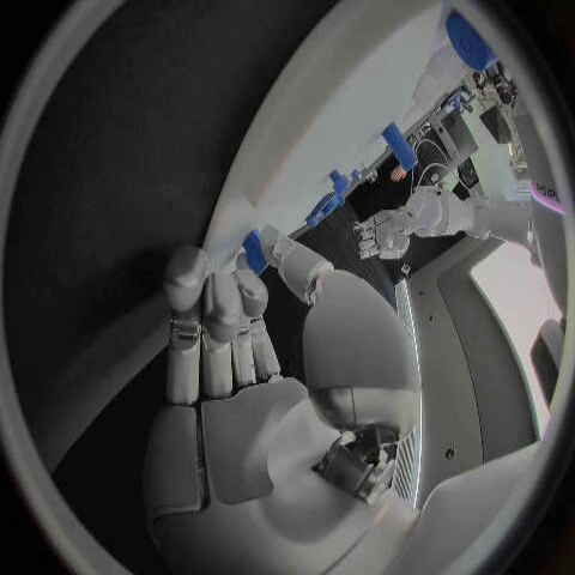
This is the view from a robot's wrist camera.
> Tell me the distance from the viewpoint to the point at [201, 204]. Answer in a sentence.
The distance from the camera to the point at [201, 204] is 6.8 cm.
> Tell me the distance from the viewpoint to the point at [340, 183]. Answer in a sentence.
The distance from the camera to the point at [340, 183] is 10.6 cm.
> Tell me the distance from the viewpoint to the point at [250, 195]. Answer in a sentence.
The distance from the camera to the point at [250, 195] is 6.8 cm.
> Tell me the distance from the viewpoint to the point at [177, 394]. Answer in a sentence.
The distance from the camera to the point at [177, 394] is 6.5 cm.
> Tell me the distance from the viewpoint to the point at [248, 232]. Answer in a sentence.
The distance from the camera to the point at [248, 232] is 12.7 cm.
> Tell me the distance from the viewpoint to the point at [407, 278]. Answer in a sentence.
The distance from the camera to the point at [407, 278] is 256.4 cm.
